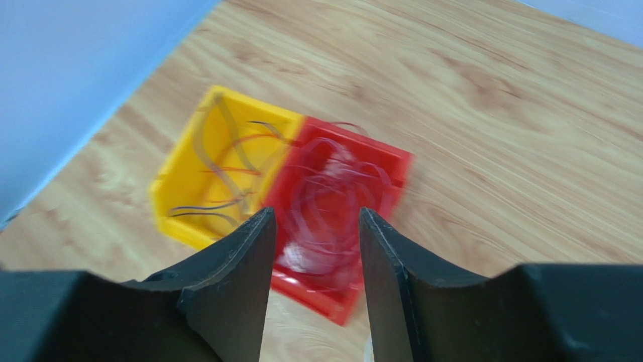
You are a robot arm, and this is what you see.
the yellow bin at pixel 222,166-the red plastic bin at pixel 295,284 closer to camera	The red plastic bin
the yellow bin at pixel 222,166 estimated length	7.1 inches
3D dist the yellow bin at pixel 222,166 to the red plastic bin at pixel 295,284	7.4 inches
